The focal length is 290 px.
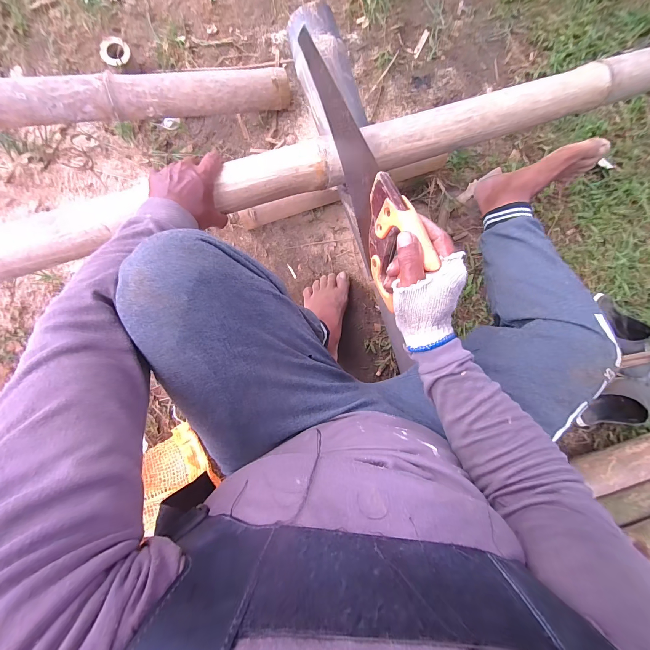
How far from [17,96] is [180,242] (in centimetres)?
61.3

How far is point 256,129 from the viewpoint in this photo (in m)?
0.71

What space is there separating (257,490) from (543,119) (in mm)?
790

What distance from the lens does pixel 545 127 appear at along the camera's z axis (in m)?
0.77

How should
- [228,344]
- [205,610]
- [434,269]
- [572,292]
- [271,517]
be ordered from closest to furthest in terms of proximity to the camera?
[205,610] < [271,517] < [228,344] < [434,269] < [572,292]

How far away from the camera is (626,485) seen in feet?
2.22

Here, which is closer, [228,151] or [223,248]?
[223,248]

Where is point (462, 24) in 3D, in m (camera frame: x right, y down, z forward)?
(0.367, -0.799, 0.776)

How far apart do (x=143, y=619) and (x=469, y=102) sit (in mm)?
732

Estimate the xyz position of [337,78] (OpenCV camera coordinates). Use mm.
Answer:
(22, -443, 523)

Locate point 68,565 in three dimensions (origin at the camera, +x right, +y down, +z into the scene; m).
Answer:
(-0.119, 0.111, 0.134)

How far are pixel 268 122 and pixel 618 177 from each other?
91.8cm

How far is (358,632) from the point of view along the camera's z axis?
13.9 centimetres

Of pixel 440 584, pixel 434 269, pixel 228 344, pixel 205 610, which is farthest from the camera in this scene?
pixel 434 269

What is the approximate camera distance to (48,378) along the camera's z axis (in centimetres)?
20.4

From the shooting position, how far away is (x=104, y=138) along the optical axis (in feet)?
2.25

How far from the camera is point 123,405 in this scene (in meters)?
0.21

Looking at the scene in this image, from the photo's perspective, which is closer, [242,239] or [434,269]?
[434,269]

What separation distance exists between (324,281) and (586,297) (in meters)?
0.47

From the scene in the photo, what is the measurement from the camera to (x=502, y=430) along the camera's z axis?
1.009 ft

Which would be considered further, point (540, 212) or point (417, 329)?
point (540, 212)

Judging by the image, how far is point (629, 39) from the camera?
2.688 ft

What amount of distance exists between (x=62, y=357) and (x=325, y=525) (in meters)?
0.23
